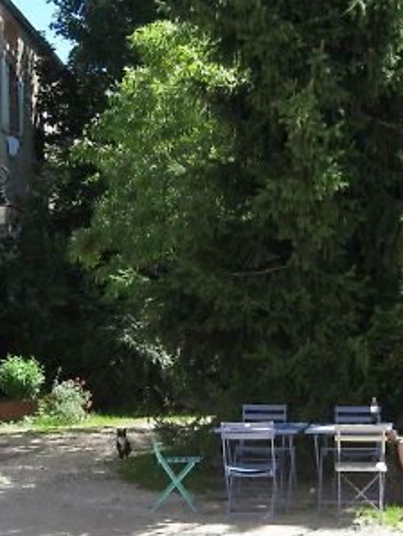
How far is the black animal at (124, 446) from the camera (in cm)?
1292.2
